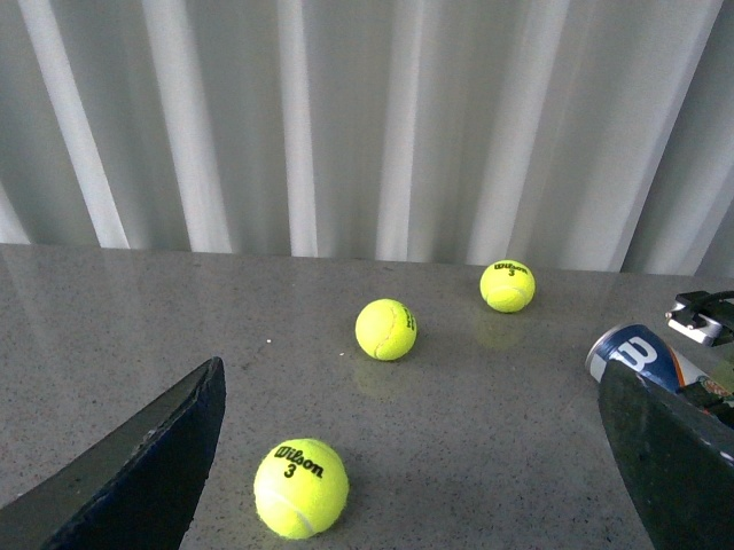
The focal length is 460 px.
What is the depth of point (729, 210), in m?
0.676
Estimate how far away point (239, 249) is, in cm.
72.9
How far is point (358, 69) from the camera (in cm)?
58.1
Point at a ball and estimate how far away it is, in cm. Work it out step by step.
Location: (299, 487)
Edges: (254, 488), (349, 488)
Apparent span = 349 − 254 = 95 px
Actual span ≈ 6.8 cm
Distance = focal length × actual span / apparent span = 460 × 6.8 / 95 = 32.9 cm
